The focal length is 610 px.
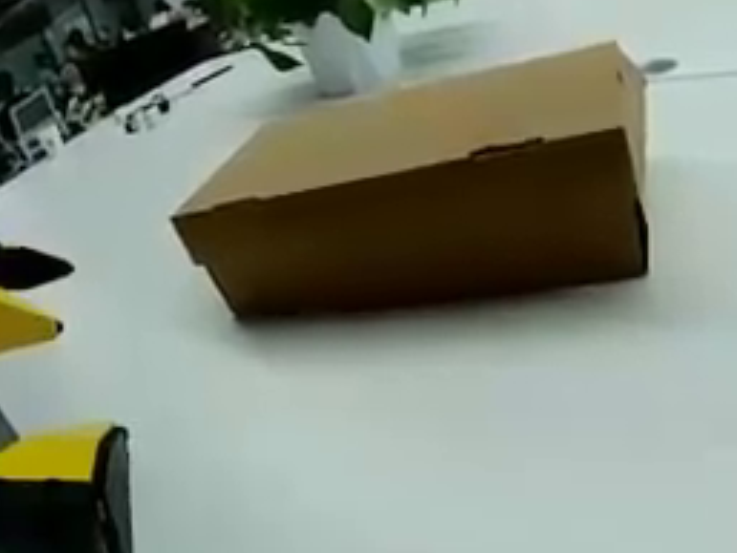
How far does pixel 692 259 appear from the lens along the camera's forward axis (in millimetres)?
302

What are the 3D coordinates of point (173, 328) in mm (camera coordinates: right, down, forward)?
(-155, 45, 466)

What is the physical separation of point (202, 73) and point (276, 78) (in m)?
0.684

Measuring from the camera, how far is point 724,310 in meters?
0.264

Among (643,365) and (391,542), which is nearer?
(391,542)

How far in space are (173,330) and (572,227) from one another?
313mm

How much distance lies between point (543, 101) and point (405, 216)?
0.102 m

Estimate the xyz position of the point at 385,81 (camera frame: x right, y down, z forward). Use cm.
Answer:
(2.2, -27.7, 83.2)

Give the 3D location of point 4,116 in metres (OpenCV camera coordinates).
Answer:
(-3.434, -1.310, 4.759)

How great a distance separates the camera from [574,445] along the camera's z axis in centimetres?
24.5

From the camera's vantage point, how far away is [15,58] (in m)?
5.096

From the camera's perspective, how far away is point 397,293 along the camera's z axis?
0.376m

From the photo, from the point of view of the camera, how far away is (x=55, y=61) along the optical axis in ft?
17.065

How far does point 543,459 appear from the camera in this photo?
24.6cm

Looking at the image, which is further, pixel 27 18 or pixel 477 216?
pixel 27 18

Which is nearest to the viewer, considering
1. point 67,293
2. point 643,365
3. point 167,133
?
point 643,365

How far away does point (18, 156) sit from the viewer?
4907 mm

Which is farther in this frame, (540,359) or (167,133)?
(167,133)

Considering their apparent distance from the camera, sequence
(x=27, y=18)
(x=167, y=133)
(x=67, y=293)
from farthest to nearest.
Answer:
(x=27, y=18)
(x=167, y=133)
(x=67, y=293)

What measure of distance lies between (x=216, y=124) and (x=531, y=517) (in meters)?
0.928

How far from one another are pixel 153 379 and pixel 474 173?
27.1cm

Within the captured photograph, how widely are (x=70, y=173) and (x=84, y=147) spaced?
0.790 ft

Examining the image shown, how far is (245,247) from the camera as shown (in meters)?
0.394
